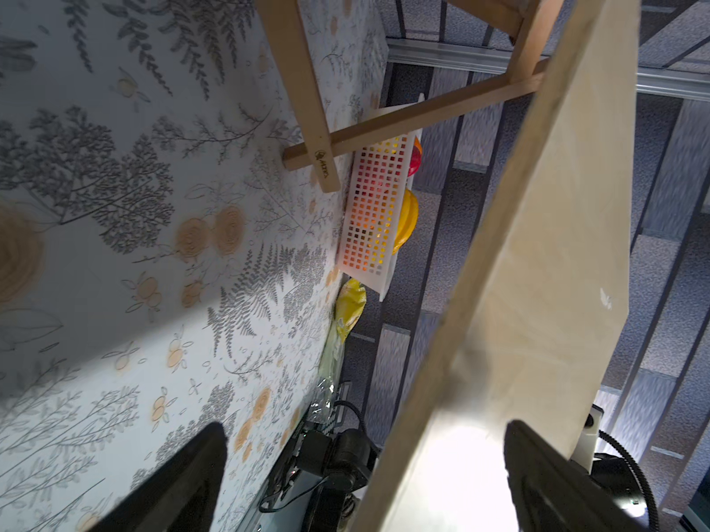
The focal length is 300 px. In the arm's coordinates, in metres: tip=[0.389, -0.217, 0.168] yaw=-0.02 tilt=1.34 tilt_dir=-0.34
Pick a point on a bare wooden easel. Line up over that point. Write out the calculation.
Bare wooden easel: pixel (527, 26)
Going straight down, the gripper lands at: (3, 333)
Gap right in the image: about 0.272 m
Gap up in the image: about 0.063 m
Image right, in the arm's axes = (cos(yaw), sin(yaw)) = (cos(-0.02), sin(-0.02)) = (1.000, -0.020)
Image up, in the arm's axes = (-sin(yaw), cos(yaw)) = (0.020, 1.000)
Move = gap right * image right + gap up * image up = 0.272 * (1.000, -0.020) + 0.063 * (0.020, 1.000) = (0.273, 0.058) m
Target = tip + move = (0.389, -0.217) + (0.273, 0.058) = (0.662, -0.159) m
Distance to move = sqrt(0.273^2 + 0.058^2) = 0.279 m
Already lined up (within 0.02 m)? 0.279 >= 0.02, so no
